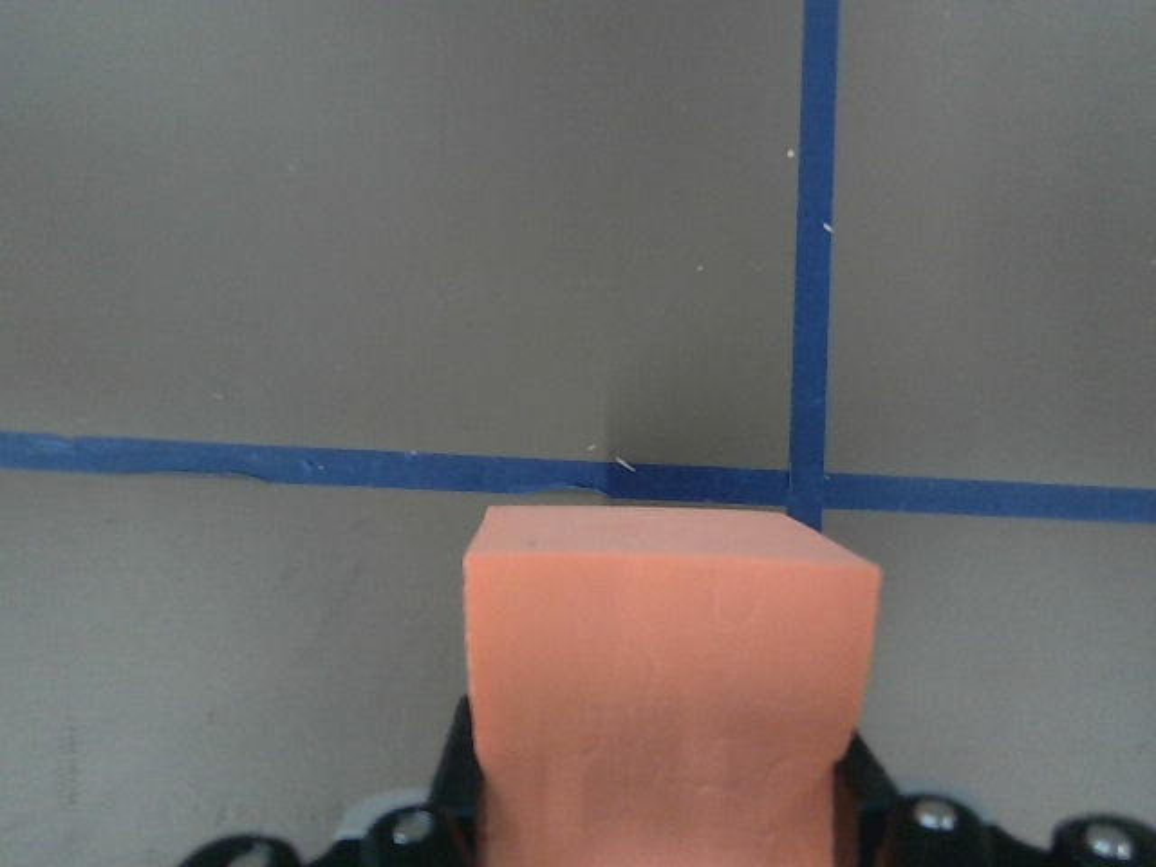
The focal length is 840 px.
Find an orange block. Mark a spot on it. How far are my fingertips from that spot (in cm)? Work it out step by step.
Where the fingertips would meet: pixel (644, 738), depth ~ 16.0 cm
Orange block: pixel (672, 658), depth ~ 12.7 cm
Forward = object depth - fingertip depth = 12.7 - 16.0 = -3.3 cm
Right of the fingertips ~ 0.2 cm
Down from the fingertips ~ -2.4 cm
Total distance = sqrt(forward**2 + right**2 + down**2) = sqrt((-3.3)**2 + 0.2**2 + (-2.4)**2) = 4.1 cm
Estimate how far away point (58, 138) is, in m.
0.218
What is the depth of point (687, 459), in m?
0.228
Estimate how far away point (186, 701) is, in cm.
22.0
